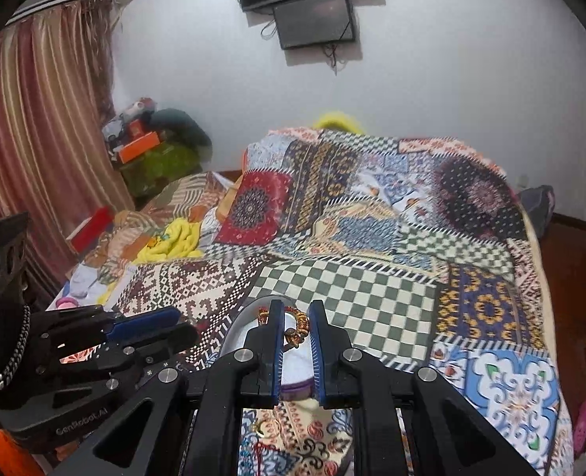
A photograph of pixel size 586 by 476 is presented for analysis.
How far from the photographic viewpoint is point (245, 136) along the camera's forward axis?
149.7cm

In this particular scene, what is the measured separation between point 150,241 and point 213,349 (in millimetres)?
465

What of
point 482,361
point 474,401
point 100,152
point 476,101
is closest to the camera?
point 474,401

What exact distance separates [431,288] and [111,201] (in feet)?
6.470

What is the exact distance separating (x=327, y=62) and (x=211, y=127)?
90.9cm

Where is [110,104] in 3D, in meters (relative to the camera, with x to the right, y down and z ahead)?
(-1.559, -1.168, 1.407)

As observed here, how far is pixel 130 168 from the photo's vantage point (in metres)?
1.347

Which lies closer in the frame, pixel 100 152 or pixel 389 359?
pixel 389 359

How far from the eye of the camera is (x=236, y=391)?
0.061m

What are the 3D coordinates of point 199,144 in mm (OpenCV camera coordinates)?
(-667, -677, 1572)

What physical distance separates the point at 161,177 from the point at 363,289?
1380 millimetres

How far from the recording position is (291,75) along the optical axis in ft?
3.754

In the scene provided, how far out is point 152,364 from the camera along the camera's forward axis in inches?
4.18

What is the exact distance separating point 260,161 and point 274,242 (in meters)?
0.242

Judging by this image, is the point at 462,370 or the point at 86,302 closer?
the point at 462,370

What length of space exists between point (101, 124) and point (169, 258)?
5.815ft

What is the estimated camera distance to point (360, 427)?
0.158ft

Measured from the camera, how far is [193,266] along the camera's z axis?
33.0 cm

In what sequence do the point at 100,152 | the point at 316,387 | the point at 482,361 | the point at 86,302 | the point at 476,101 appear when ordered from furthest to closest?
the point at 100,152
the point at 476,101
the point at 86,302
the point at 482,361
the point at 316,387

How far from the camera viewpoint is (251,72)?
118.9 cm

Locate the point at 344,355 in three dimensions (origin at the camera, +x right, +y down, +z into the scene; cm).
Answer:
(1.8, 4.0, 7.6)

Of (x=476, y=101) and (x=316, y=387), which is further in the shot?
(x=476, y=101)

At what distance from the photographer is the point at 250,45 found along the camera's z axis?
1.072 meters
